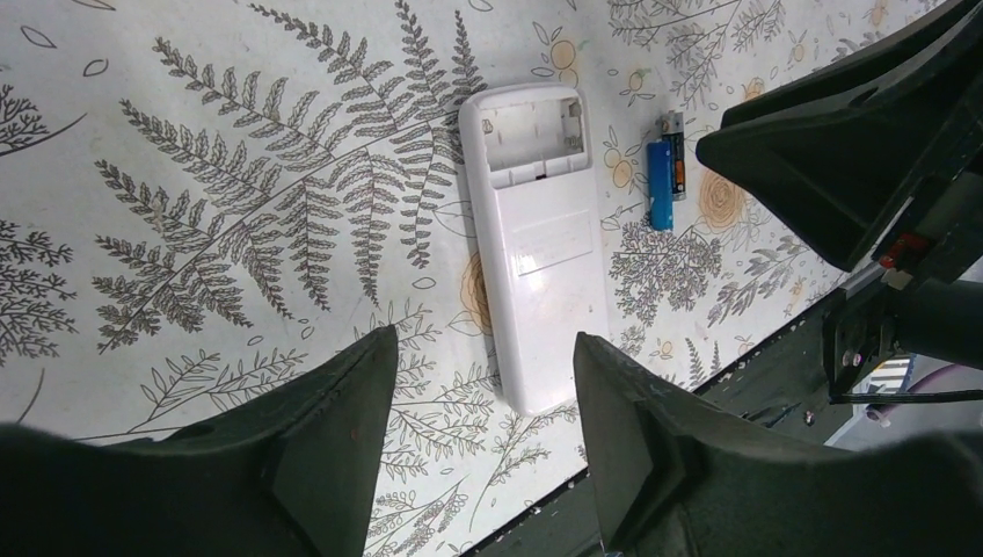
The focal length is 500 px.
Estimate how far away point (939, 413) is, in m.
0.509
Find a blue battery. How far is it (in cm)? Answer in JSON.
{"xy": [660, 150], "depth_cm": 23.4}
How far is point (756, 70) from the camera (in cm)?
27.0
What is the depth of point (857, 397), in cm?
38.3
